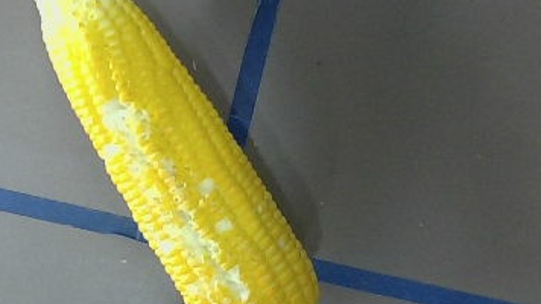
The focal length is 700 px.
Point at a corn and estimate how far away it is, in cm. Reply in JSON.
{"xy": [213, 225], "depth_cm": 27.1}
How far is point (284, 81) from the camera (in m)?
0.313
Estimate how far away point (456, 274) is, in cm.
32.5
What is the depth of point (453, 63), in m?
0.315
